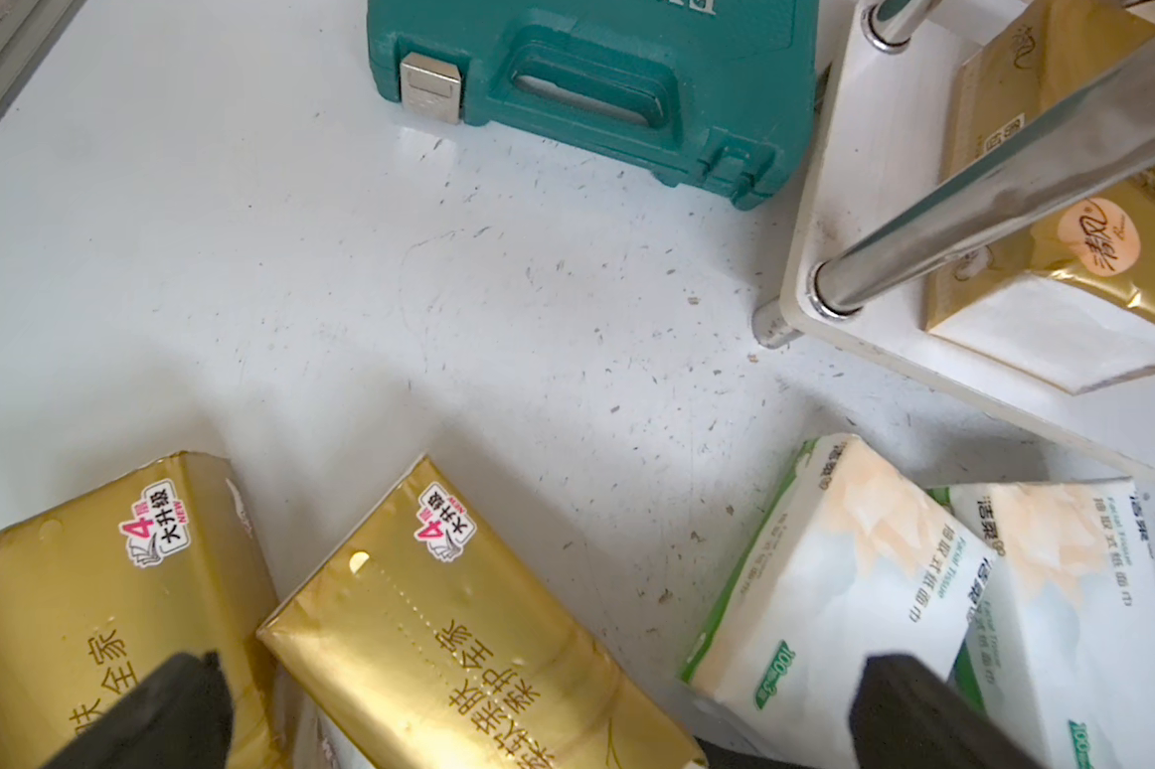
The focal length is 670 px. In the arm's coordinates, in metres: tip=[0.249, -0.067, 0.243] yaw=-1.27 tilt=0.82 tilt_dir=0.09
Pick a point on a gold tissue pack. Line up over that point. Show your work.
Gold tissue pack: at (470, 688)
Where the gripper would land: (446, 606)
Gap right in the picture ≈ 0.010 m
Gap up in the picture ≈ -0.026 m
Picture right, in the arm's axes = (cos(yaw), sin(yaw)) = (cos(-1.27), sin(-1.27)) = (0.296, -0.955)
Picture up, in the arm's axes = (-sin(yaw), cos(yaw)) = (0.955, 0.296)
Move = gap right × picture right + gap up × picture up = 0.010 × (0.296, -0.955) + (-0.026) × (0.955, 0.296) = (-0.022, -0.017) m
New position = tip + move = (0.249, -0.067) + (-0.022, -0.017) = (0.227, -0.084) m
Distance to move = √((-0.022)² + (-0.017)²) = 0.028 m
Lined up already (within 0.02 m)? 0.028 ≥ 0.02, so no
